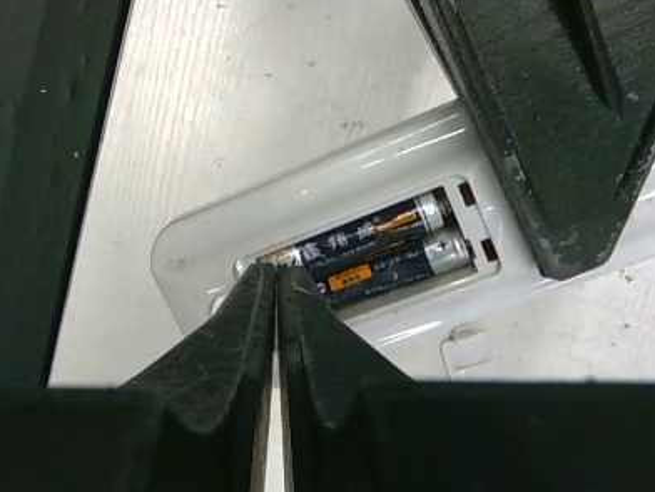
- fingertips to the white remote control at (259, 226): 1.3 centimeters.
